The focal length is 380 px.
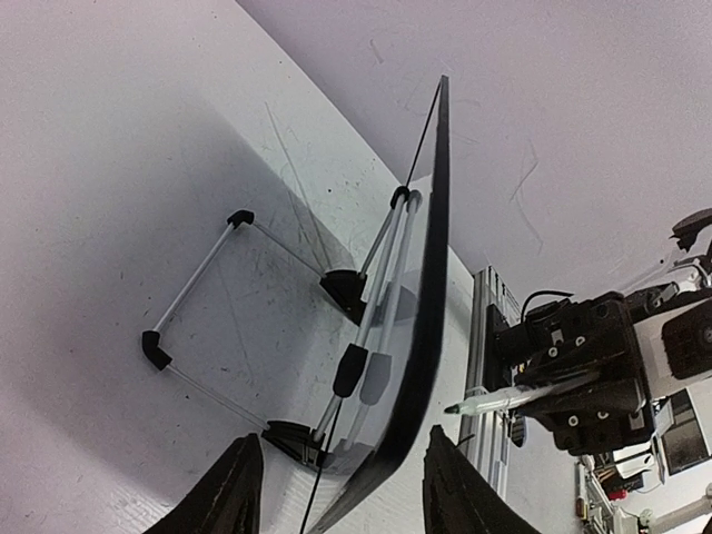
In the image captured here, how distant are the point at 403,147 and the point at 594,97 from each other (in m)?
0.346

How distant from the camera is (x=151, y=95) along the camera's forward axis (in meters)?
0.309

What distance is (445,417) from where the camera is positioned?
0.407 meters

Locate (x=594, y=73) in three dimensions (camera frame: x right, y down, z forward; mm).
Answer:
(398, -299, 468)

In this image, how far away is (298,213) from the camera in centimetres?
39.2

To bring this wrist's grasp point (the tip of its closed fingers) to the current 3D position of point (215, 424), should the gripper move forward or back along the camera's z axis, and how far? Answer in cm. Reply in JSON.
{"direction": "forward", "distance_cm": 12.6}

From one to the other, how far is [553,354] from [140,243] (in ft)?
0.944

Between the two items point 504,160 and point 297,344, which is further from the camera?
point 504,160

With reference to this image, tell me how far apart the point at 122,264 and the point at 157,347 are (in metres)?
0.062

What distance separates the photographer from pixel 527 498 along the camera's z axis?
1.456 feet

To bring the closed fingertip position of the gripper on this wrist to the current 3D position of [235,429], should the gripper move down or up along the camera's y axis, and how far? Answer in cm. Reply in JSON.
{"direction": "down", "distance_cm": 6.1}

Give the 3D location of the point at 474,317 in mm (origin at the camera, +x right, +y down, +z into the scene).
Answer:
(213, 96, 603)

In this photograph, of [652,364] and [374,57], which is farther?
[374,57]

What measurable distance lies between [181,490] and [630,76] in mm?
753

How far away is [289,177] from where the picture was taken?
41.1cm

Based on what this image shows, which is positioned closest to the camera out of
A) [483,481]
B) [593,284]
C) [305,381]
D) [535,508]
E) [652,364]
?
[483,481]

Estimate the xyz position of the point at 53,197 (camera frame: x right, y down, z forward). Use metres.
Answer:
(-0.197, -0.042, 0.201)

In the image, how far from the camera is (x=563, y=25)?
0.447 metres

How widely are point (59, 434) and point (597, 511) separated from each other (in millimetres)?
1012

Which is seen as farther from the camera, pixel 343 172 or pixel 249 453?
pixel 343 172

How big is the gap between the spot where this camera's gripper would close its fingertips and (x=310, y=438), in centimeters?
16.9

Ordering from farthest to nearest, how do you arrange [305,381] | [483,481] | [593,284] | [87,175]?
[593,284]
[305,381]
[87,175]
[483,481]

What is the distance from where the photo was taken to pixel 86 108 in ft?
0.805

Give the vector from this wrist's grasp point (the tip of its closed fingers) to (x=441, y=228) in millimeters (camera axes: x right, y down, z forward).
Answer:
(25, -60, 7)

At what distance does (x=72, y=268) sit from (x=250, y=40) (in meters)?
0.467

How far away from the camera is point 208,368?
9.31 inches

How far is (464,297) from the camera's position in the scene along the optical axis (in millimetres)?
605
